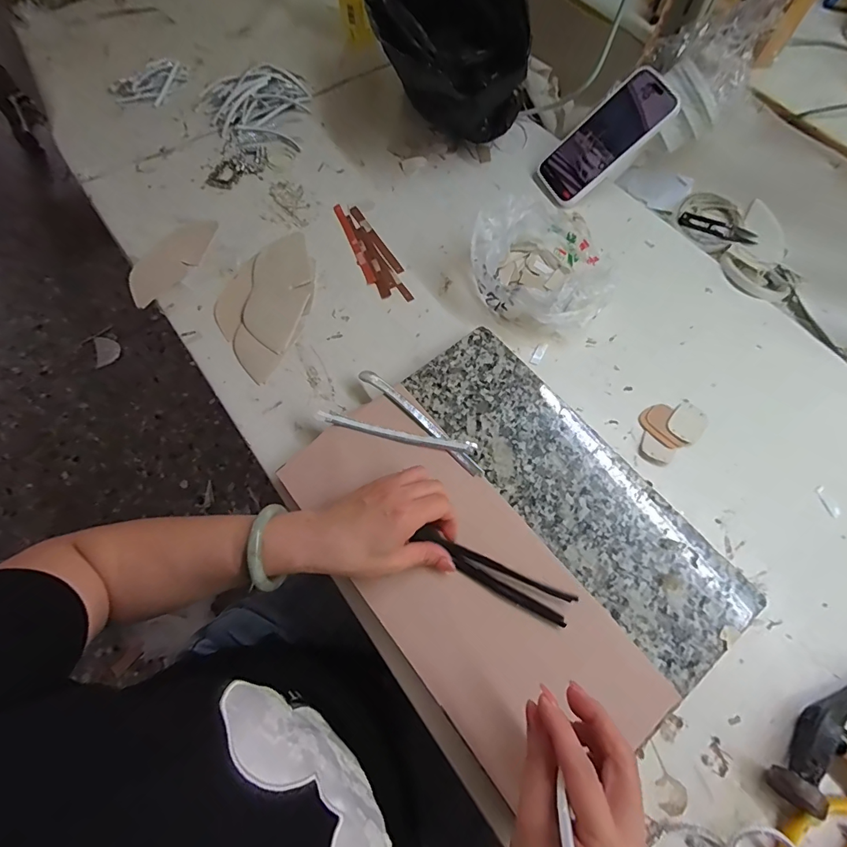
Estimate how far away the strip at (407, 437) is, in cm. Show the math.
Edges: (319, 419), (476, 450)
Physical size across the line of sight ≈ 16.3 cm
Size in pixels = √((476 - 319)² + (450 - 419)²) = 160 px
Focal length ≈ 430 px
Distance from the camera = focal length · physical size / size in pixels = 430 · 16.3 / 160 = 43.8 cm
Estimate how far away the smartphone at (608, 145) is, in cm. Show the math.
Edges: (550, 195), (666, 82)
Physical size across the line of sight ≈ 21.3 cm
Size in pixels = √((666 - 550)² + (195 - 82)²) = 162 px
Distance from the camera = focal length · physical size / size in pixels = 430 · 21.3 / 162 = 56.5 cm
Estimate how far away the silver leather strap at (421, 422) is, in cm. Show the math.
Edges: (363, 370), (483, 473)
Physical size across the line of sight ≈ 16.3 cm
Size in pixels = √((483 - 363)² + (473 - 370)²) = 158 px
Distance from the camera = focal length · physical size / size in pixels = 430 · 16.3 / 158 = 44.4 cm
